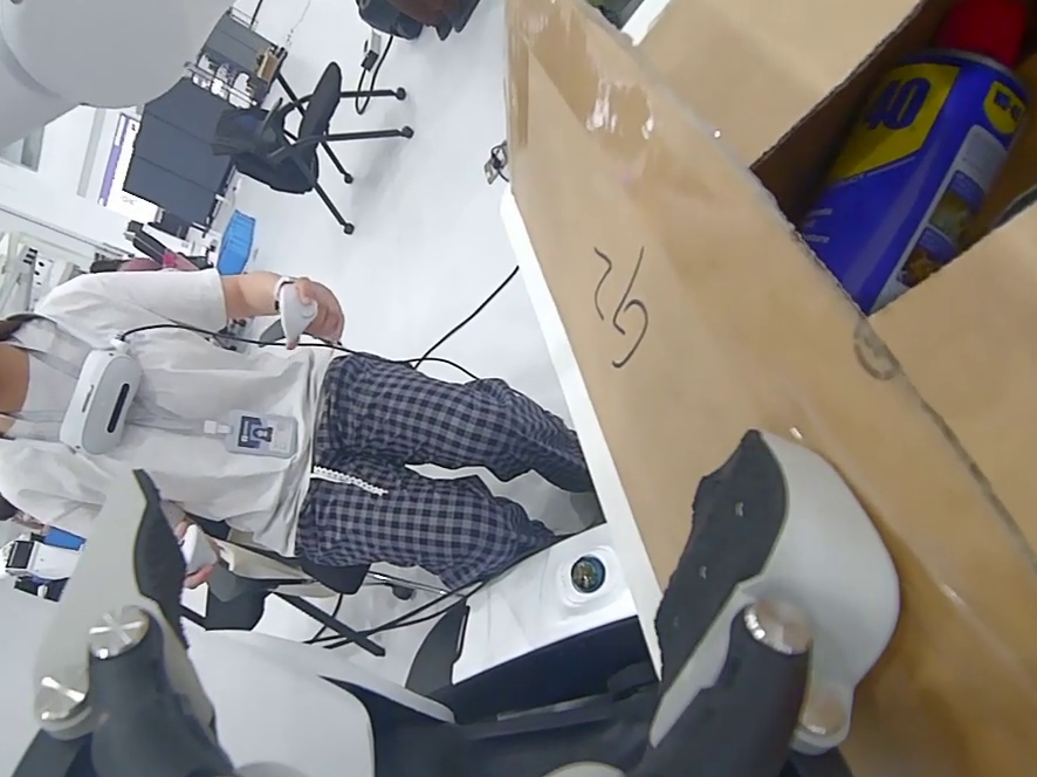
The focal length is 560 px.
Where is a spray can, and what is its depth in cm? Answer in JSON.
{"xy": [922, 155], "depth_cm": 21.0}
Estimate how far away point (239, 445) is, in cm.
91.5
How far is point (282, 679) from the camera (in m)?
0.397
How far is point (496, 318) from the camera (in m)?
1.618
